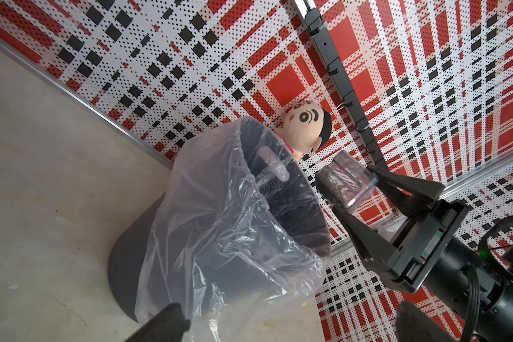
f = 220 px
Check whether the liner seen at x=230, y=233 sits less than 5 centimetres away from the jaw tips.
no
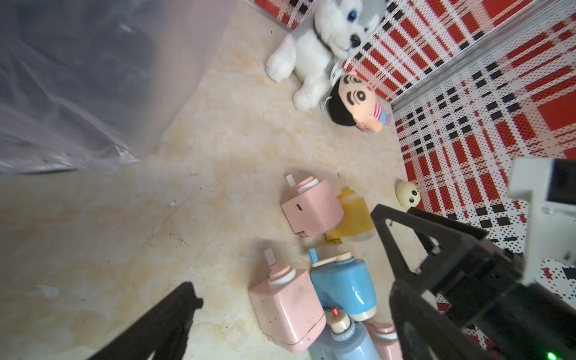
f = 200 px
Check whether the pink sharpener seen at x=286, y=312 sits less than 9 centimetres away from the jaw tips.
no
